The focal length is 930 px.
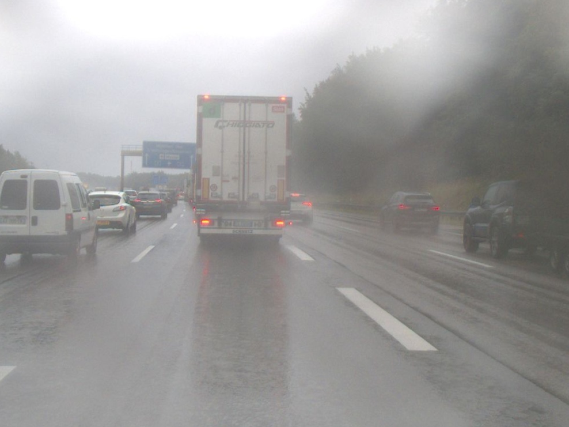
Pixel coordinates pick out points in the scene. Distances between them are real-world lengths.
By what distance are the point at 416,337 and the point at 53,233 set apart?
1049 centimetres

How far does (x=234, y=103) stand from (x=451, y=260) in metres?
7.36

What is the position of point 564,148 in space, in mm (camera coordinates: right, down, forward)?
(17188, -3776, 57619)

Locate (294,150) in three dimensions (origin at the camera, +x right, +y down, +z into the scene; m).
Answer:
(0.26, -1.64, 25.21)

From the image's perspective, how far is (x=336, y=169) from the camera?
25.4 meters

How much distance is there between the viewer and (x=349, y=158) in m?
25.1

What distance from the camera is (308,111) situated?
82.4 feet

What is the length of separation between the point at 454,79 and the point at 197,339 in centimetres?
5873

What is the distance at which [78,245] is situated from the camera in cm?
1903

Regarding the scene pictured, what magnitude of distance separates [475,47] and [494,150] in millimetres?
7650

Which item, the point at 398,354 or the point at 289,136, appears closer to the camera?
the point at 398,354

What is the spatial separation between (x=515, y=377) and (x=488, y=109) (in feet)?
199

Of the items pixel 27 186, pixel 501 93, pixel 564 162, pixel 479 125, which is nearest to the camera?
pixel 27 186

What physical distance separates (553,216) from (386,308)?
33.7 feet

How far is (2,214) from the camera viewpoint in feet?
60.4

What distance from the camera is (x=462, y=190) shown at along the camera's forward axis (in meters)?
64.1

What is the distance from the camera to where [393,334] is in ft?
33.4

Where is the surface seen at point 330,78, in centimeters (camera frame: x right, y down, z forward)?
(124, -348, 2503)

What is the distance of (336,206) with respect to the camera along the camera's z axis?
25264 mm

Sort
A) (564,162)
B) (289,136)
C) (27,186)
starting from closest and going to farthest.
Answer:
1. (27,186)
2. (289,136)
3. (564,162)

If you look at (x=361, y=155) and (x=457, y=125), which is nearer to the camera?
(x=361, y=155)

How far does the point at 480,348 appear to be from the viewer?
9.27 m

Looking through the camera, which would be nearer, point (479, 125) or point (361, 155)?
point (361, 155)
